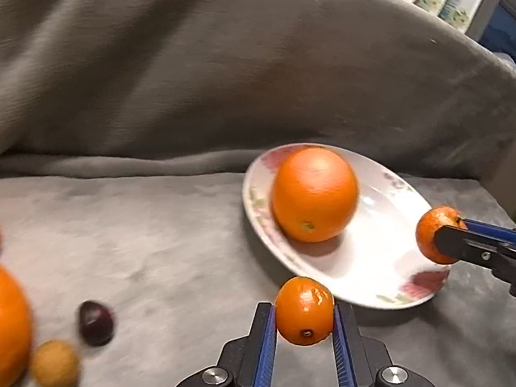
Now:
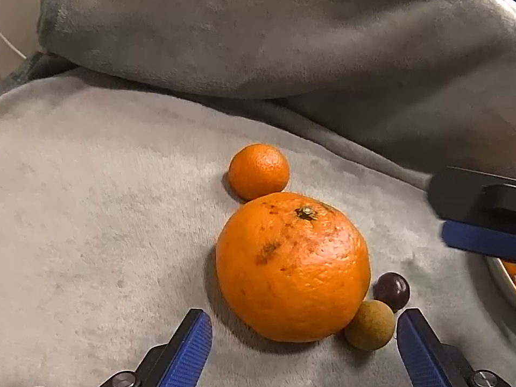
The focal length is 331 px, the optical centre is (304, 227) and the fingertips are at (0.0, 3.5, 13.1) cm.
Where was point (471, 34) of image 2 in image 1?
out of view
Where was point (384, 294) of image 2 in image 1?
[81, 327]
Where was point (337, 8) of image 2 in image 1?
[4, 48]
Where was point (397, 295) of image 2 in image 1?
[90, 326]
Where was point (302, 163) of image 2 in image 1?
[25, 207]
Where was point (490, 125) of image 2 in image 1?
[229, 72]
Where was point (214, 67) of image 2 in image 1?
out of view
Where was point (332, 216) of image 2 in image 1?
out of view
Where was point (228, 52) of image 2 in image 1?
out of view
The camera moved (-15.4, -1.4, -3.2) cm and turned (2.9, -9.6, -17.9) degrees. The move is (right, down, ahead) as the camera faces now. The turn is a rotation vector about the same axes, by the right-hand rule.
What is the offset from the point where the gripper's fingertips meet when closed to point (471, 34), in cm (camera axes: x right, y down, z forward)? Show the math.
Match in image 1: out of view, so can't triangulate
Depth: about 20.1 cm
Right of the camera: about 12.9 cm
Down from the camera: about -15.0 cm
Offset = (right, down, depth) - fingertips = (12.9, -15.0, 20.1) - (0.0, 3.5, 13.1) = (12.9, -18.5, 7.0) cm
Is that point where the fingertips would close? no
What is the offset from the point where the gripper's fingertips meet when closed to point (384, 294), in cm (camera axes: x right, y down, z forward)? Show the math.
Match in image 1: (81, 327)
Lens distortion: too large to triangulate
Depth: about 18.9 cm
Right of the camera: about 4.7 cm
Down from the camera: about 4.0 cm
Offset = (right, down, depth) - fingertips = (4.7, 4.0, 18.9) - (0.0, 3.5, 13.1) = (4.7, 0.5, 5.8) cm
Is that point where the fingertips would close? no
